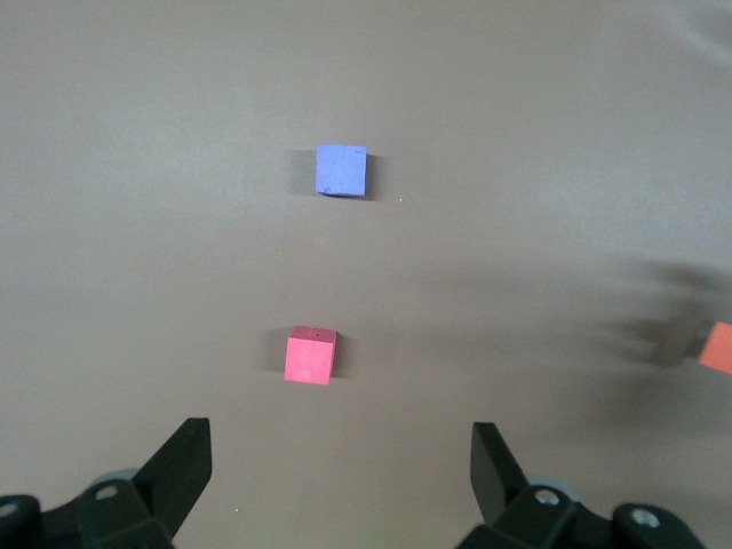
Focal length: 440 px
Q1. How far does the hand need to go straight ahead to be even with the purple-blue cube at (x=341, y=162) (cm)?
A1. 40.0 centimetres

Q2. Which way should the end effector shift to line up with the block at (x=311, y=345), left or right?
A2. left

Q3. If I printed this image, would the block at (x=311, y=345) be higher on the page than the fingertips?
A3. yes

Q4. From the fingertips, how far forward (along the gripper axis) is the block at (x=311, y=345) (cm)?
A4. 41.6 centimetres

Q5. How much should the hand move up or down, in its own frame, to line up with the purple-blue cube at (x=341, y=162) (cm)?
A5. up 17.2 centimetres

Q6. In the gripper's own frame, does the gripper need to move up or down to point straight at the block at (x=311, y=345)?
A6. down

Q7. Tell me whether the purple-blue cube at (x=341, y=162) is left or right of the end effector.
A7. left

